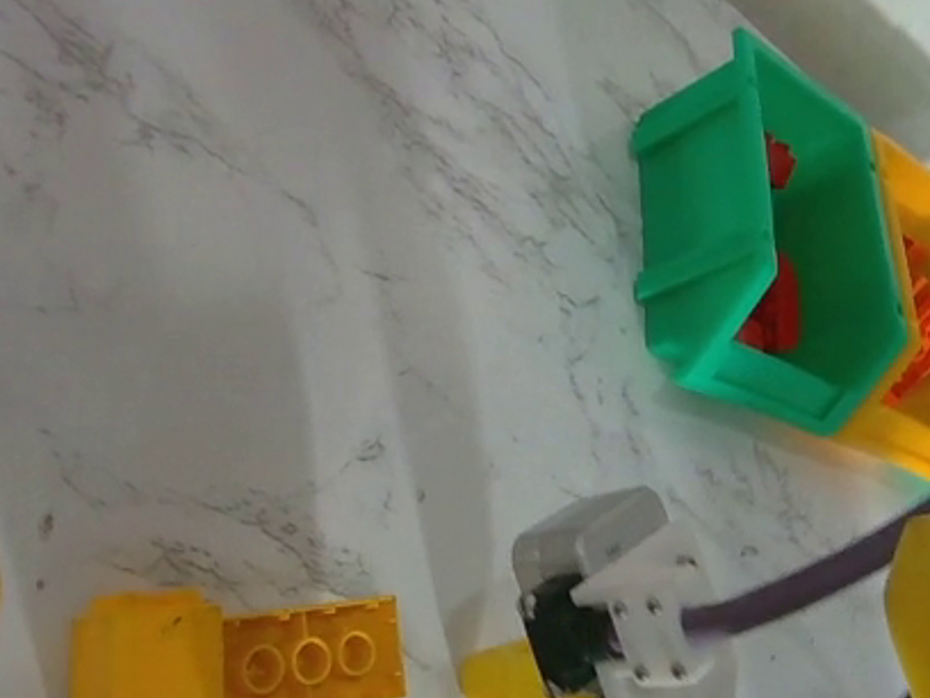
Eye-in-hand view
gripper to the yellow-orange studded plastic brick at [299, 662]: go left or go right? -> left
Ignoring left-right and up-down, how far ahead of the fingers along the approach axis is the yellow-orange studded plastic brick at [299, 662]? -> 4.2 in
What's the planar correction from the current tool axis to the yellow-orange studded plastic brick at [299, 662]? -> left 1.7 in; down 6.3 in
